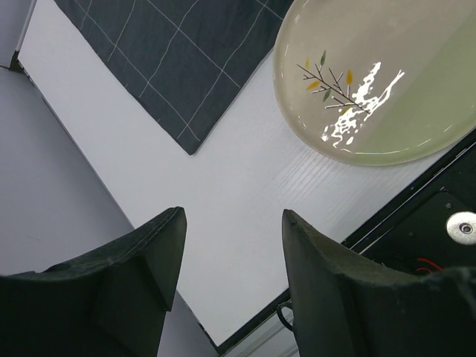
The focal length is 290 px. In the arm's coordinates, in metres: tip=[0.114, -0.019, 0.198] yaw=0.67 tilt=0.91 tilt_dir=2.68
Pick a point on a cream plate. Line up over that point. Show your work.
Cream plate: at (390, 63)
Where the gripper would land: (322, 181)
Error right in the picture ≈ 0.062 m
Error up in the picture ≈ 0.117 m
Picture right, in the arm's axes = (cos(yaw), sin(yaw)) = (cos(0.67), sin(0.67)) = (0.784, 0.621)
Picture up, in the arm's axes = (-sin(yaw), cos(yaw)) = (-0.621, 0.784)
Move = error right × picture right + error up × picture up = 0.062 × (0.784, 0.621) + 0.117 × (-0.621, 0.784) = (-0.024, 0.130) m
Target = tip + move = (0.114, -0.019) + (-0.024, 0.130) = (0.090, 0.111) m
Length of the move = √((-0.024)² + 0.130²) = 0.132 m
Lined up before the move (within 0.02 m)? 0.132 ≥ 0.02, so no
